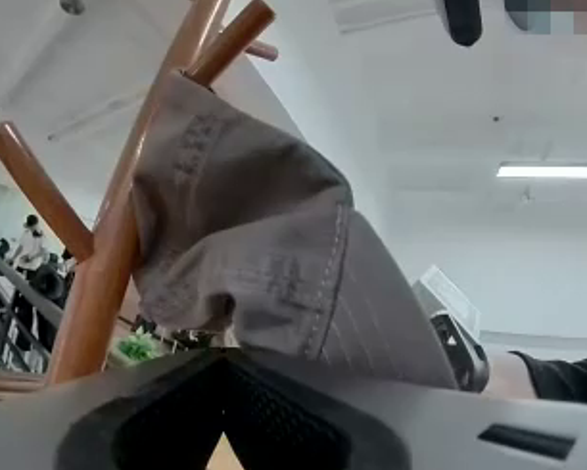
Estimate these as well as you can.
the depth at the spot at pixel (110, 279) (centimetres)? approximately 10.5 centimetres
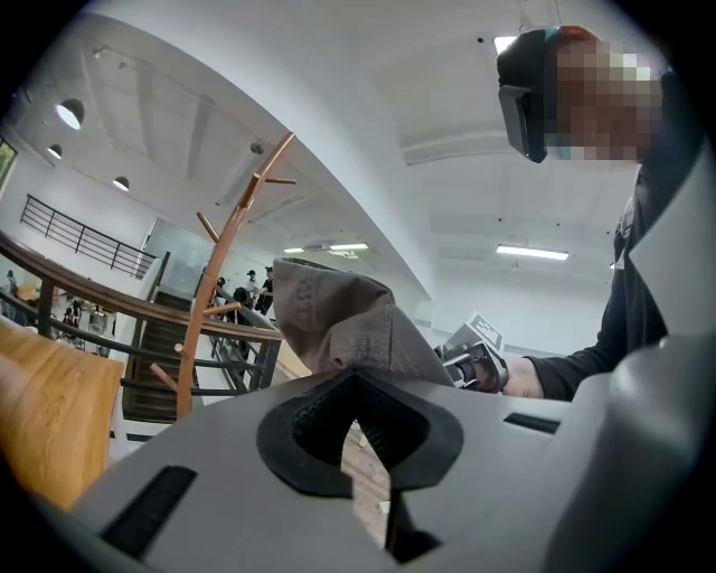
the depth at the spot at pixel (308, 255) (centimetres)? approximately 455.0 centimetres
